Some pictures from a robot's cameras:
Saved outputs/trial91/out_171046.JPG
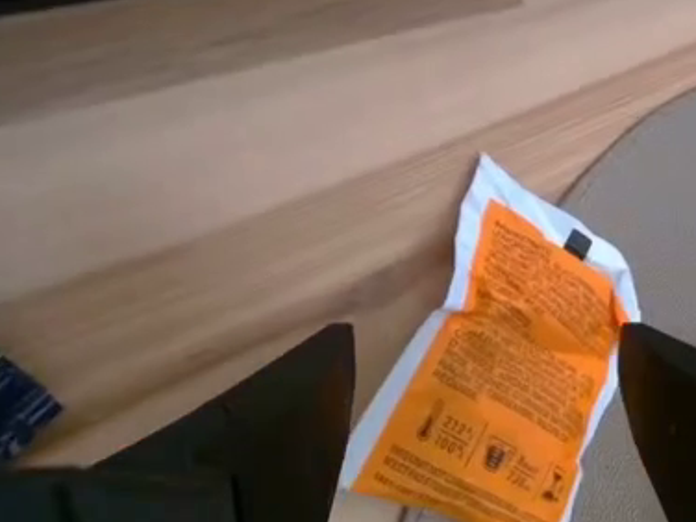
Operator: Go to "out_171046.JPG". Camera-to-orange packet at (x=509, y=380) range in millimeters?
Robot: ~126 millimeters
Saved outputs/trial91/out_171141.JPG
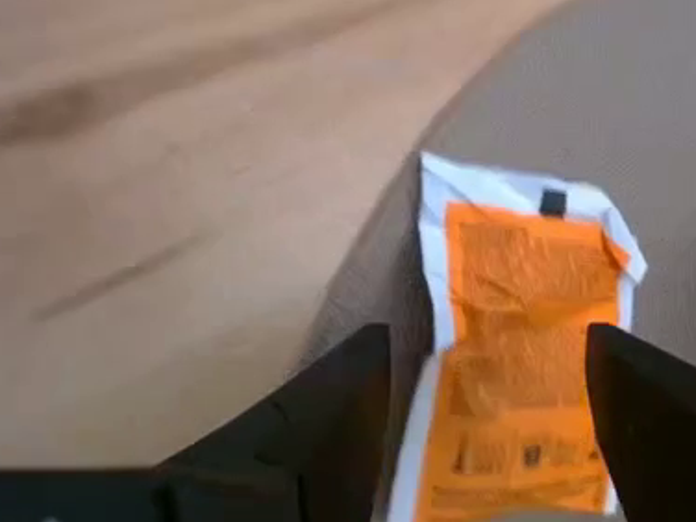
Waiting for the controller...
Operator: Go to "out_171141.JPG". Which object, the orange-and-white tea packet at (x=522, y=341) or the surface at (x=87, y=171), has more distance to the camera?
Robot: The orange-and-white tea packet at (x=522, y=341)
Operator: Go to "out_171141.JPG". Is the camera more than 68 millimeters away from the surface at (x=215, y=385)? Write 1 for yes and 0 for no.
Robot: 1
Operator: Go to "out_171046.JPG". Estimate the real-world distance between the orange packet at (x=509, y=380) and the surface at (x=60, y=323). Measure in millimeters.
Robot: ~85 millimeters
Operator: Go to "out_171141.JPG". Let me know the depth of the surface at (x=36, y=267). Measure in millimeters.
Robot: ~100 millimeters
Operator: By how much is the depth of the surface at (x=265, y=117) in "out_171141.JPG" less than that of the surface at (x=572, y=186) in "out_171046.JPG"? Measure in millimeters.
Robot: 33 millimeters
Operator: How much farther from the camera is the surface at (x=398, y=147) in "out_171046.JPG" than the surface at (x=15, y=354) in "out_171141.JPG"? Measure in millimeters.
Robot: 28 millimeters
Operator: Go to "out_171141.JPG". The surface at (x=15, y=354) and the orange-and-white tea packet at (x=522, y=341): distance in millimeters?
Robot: ~90 millimeters
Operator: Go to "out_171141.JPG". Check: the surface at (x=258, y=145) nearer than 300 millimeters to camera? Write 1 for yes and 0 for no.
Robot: 1
